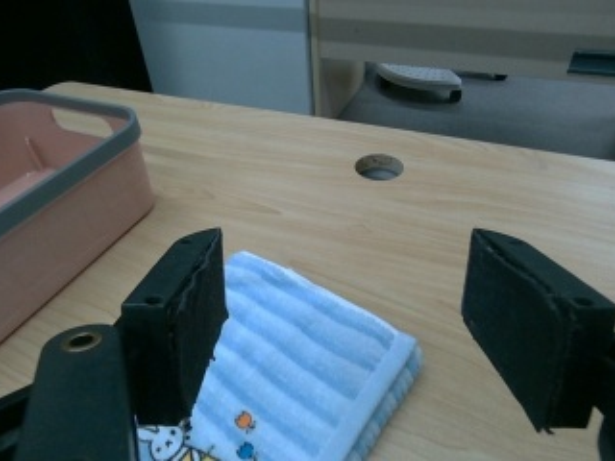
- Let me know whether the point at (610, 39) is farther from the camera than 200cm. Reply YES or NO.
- NO.
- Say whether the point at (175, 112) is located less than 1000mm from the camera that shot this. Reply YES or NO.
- YES.
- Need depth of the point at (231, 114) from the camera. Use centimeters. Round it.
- Depth: 54cm.
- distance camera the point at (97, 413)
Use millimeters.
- Maybe 50mm.
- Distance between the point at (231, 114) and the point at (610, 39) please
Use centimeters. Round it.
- Roughly 112cm.
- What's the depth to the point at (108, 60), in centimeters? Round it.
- About 140cm from the camera.
